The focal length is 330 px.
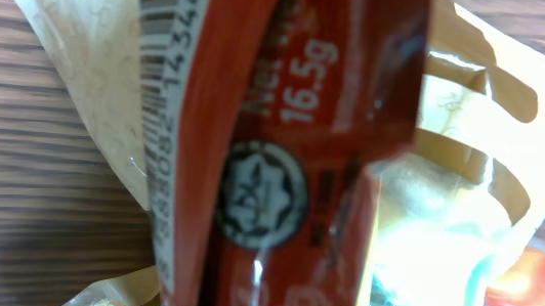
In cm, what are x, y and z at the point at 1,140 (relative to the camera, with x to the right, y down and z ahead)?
(-7.9, -0.4, 9.7)

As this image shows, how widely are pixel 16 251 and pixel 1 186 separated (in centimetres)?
2.1

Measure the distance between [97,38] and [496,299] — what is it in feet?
0.578

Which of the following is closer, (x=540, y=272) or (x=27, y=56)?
(x=27, y=56)

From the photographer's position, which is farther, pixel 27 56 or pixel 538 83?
pixel 538 83

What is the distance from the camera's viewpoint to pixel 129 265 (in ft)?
0.363

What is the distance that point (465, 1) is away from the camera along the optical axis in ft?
0.389

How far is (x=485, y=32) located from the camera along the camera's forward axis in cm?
12.2

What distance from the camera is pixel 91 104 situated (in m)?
0.100

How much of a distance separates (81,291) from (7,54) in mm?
76

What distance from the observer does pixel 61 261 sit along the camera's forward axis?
10.6 cm

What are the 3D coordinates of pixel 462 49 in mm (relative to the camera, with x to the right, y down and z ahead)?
(69, -37, 119)

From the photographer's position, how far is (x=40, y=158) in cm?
10.0

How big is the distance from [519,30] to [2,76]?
17.6 cm

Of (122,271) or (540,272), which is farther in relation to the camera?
(540,272)

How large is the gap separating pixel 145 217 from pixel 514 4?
0.504 ft

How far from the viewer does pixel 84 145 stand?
0.102 meters

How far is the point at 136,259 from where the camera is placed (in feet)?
0.363

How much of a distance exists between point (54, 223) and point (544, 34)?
7.42 inches

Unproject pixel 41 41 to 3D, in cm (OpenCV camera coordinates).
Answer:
(-6.6, -3.2, 9.5)

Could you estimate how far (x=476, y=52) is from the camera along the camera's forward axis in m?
0.122
